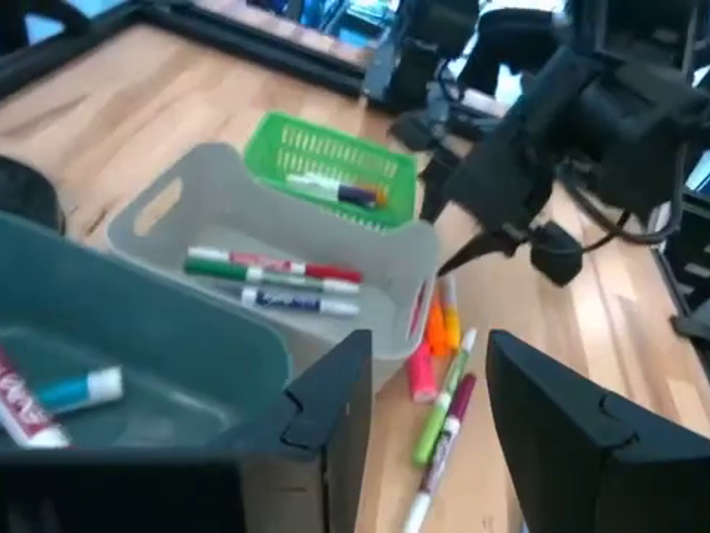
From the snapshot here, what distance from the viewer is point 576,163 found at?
289mm

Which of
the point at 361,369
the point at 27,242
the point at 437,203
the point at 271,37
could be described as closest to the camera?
the point at 361,369

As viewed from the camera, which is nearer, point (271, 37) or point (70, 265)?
point (70, 265)

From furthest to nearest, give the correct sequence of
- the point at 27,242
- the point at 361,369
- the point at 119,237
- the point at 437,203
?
the point at 437,203, the point at 119,237, the point at 27,242, the point at 361,369

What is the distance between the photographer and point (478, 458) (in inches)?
13.11

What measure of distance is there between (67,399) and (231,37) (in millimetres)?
543

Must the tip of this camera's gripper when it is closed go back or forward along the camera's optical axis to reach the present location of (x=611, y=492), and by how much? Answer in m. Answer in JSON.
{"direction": "back", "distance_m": 0.052}

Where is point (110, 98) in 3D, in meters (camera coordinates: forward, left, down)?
(0.514, 0.252, -0.174)

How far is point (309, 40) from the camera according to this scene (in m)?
0.75

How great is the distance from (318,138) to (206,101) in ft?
0.55

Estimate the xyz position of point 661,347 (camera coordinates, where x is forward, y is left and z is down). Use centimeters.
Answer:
(47.1, -31.8, 8.4)

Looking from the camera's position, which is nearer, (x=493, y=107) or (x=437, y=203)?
(x=437, y=203)

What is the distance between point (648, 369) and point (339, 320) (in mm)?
308

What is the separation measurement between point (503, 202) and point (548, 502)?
26.7 centimetres

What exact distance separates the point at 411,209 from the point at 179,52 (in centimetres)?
40.2

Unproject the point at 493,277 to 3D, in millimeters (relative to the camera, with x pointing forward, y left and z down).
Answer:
(478, -141, 11)

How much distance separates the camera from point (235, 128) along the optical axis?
1.770 feet

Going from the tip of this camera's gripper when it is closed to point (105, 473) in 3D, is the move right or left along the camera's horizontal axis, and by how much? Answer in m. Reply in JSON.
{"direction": "left", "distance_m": 0.037}

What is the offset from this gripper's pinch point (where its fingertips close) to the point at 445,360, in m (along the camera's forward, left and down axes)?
(0.276, -0.056, 0.056)

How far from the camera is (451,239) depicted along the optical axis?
1.650 feet

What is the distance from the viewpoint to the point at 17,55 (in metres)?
0.50

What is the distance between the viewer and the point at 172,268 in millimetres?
373

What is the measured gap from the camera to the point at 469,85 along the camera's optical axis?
76.0cm

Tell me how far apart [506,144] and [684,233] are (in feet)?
1.80

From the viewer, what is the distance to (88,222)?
390 mm

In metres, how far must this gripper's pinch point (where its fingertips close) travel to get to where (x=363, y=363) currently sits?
0.03

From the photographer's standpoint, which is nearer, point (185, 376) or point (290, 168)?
point (185, 376)
